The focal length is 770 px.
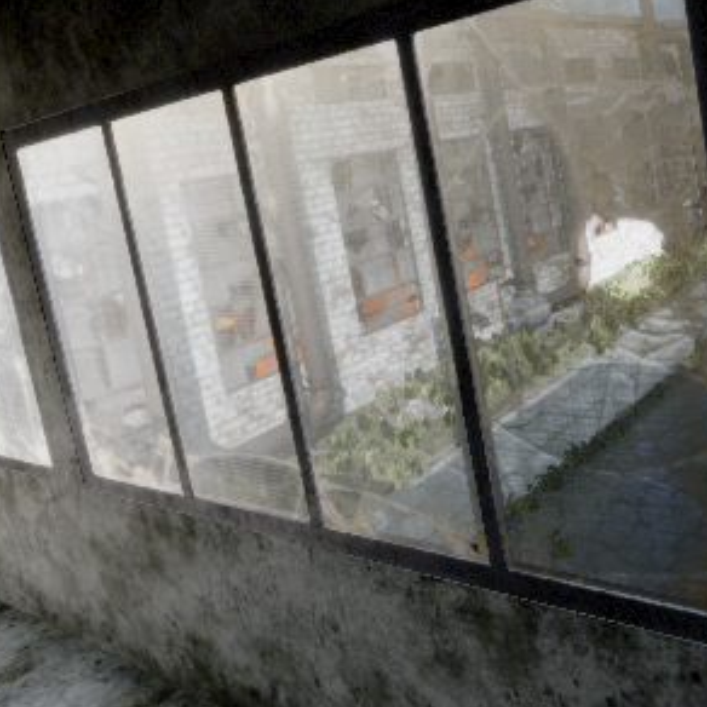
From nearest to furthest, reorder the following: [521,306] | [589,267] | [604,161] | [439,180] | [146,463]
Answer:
[439,180] → [146,463] → [521,306] → [589,267] → [604,161]

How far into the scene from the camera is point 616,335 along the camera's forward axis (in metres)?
22.9

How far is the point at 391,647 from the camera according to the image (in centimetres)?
254

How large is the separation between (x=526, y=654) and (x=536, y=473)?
13.9m

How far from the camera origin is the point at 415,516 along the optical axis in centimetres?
1528

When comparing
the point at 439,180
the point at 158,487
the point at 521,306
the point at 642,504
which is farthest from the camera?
the point at 521,306

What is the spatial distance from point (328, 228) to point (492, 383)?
20.1ft

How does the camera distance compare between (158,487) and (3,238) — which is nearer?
(158,487)

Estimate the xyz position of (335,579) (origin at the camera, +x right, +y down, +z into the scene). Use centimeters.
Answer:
(-3, 68, 264)

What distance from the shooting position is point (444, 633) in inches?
92.2

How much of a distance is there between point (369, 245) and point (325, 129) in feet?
67.6

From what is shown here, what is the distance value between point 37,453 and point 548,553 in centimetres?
1251

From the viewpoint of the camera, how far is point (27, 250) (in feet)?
11.5

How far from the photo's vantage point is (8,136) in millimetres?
3365

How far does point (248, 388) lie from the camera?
65.7ft

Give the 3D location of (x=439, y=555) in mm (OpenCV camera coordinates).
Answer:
(258, 544, 2268)

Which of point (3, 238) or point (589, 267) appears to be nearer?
point (3, 238)

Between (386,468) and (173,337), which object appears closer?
(386,468)

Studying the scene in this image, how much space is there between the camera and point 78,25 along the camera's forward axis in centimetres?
276

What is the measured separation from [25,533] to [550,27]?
29503mm

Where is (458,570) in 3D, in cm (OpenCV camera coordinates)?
(31, 58, 223)

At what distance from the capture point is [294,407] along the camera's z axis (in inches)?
100

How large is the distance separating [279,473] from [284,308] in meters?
16.3
